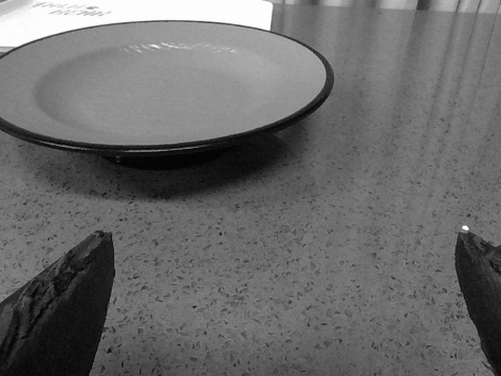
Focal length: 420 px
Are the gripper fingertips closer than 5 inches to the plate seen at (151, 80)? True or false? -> false
